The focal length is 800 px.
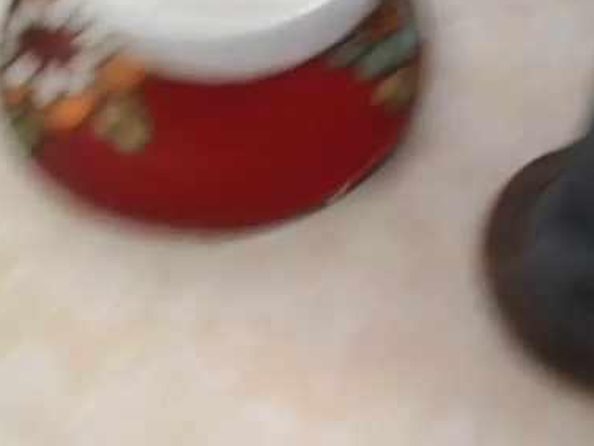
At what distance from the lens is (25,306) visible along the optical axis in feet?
0.86

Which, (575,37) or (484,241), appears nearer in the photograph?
(484,241)

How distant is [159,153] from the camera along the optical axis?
0.28 m

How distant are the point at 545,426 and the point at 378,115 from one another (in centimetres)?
11.8

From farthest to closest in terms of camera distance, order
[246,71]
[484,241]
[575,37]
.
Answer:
[575,37]
[484,241]
[246,71]

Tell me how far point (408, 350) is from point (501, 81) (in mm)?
112

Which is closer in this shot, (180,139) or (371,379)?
(371,379)

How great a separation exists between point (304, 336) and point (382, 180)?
0.206 ft

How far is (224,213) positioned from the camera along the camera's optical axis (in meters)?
0.26

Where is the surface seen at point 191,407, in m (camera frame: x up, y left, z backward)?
(-0.058, 0.033, -0.250)

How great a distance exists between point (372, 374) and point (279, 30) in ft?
0.36

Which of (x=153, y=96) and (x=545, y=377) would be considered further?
(x=153, y=96)

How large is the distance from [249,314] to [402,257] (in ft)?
0.18

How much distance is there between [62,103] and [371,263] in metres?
0.12

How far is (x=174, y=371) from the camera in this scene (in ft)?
0.83

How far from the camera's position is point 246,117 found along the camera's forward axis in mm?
284

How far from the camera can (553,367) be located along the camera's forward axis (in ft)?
0.82

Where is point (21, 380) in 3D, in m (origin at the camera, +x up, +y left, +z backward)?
(-0.052, 0.090, -0.253)

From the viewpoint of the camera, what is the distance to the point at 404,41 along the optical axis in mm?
287

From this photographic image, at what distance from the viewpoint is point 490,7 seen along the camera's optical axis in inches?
12.31

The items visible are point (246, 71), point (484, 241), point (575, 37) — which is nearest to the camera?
point (246, 71)

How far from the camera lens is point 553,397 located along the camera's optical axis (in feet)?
0.82

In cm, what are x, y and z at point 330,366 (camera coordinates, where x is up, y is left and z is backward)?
(-4.6, -1.1, -25.5)
